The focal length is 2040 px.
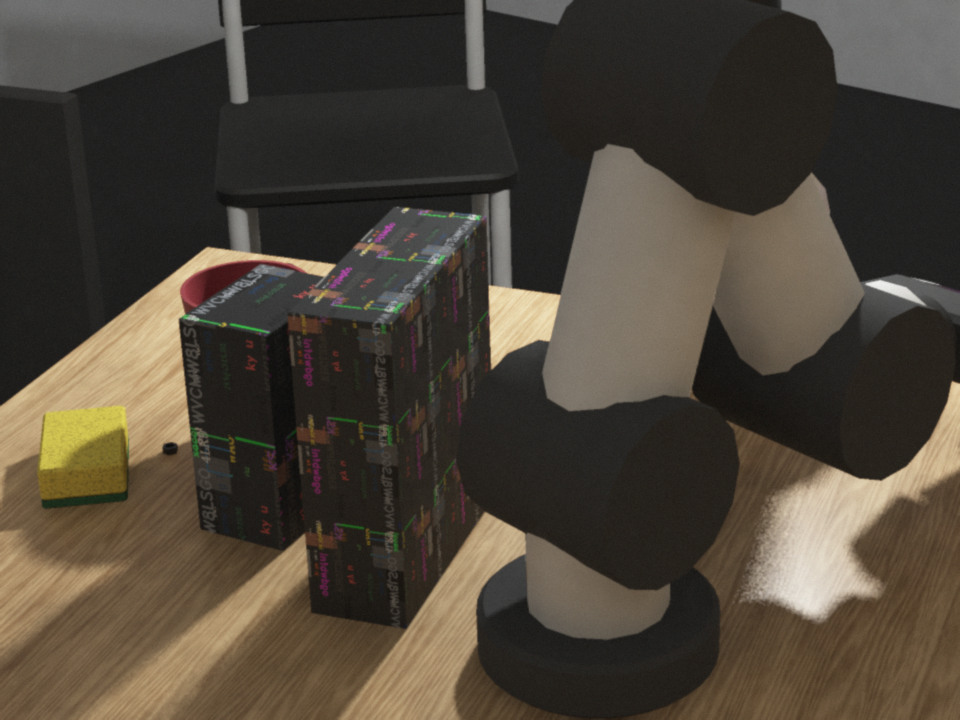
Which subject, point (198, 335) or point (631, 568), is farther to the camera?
point (198, 335)

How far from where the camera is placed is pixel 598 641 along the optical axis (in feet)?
3.677

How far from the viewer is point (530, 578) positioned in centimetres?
113.7

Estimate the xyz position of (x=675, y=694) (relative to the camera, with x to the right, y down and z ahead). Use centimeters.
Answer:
(10.7, 18.3, 111.9)

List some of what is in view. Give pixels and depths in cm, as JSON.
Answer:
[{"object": "box", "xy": [246, 407], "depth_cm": 124.7}]

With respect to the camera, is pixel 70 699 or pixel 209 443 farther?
pixel 209 443

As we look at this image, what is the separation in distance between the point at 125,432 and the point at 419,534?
28.2 cm

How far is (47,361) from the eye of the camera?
9.639ft

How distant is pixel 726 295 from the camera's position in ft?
3.687

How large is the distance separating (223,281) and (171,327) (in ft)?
0.638

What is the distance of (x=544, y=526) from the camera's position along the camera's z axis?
3.580 ft

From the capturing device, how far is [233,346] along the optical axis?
1.232m

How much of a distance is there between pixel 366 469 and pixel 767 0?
17.42 inches

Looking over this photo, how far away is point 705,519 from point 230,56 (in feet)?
7.370

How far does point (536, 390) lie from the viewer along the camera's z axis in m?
1.100

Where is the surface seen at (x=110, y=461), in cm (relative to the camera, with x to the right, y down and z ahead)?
(-24.2, 6.6, 133.6)

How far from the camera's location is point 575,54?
1.061 meters

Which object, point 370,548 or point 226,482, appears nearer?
point 370,548
